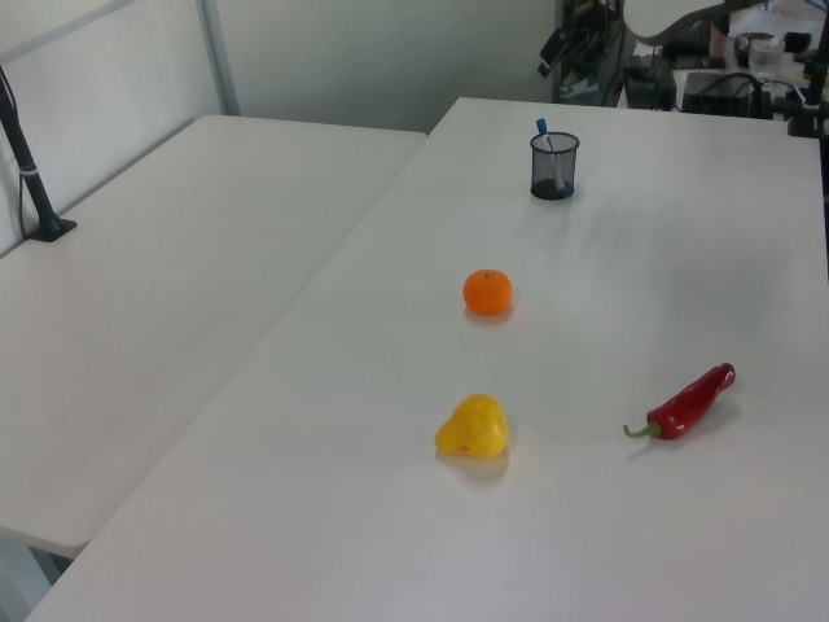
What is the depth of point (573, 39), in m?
1.241
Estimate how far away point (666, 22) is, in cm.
101.7
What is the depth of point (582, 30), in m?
1.226
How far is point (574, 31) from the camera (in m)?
1.231
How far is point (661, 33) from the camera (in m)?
1.031
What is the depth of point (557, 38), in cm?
122.5
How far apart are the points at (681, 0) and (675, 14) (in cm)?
1.9
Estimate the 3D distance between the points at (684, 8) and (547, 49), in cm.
29.4
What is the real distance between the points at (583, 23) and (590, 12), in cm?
2.3
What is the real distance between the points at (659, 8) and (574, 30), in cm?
23.6
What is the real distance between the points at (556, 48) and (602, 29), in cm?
7.5
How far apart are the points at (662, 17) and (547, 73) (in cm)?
31.2
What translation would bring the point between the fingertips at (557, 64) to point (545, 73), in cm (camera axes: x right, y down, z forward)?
-2.4, 2.3, -2.7
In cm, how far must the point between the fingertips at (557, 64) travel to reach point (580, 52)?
4.4
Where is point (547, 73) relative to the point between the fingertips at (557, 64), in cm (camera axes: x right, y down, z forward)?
-2.2, 2.4, -2.9
